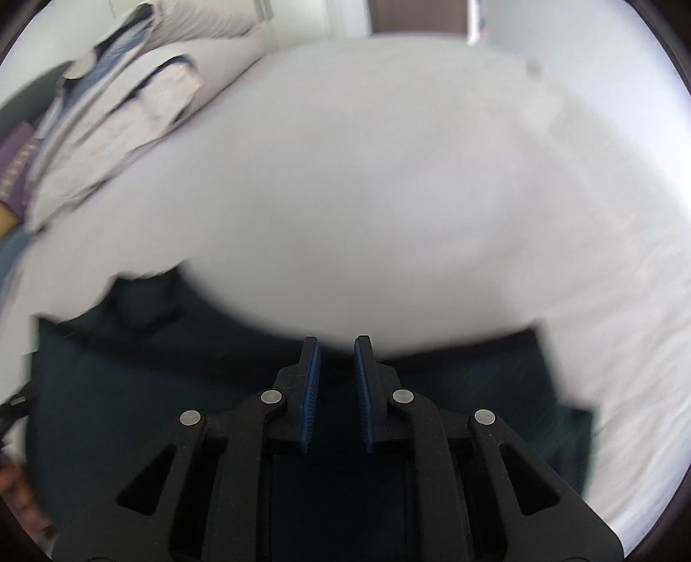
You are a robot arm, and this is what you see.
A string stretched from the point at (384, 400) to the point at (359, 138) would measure 18.3 centimetres.
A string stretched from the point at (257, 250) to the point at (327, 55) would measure 50.2 centimetres.
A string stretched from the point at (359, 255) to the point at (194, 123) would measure 35.3 centimetres.
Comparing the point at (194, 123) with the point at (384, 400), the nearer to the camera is the point at (384, 400).
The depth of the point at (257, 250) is 14.8 centimetres.
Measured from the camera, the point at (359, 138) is 18.6 centimetres away.
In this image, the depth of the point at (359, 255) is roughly 14.1 centimetres.
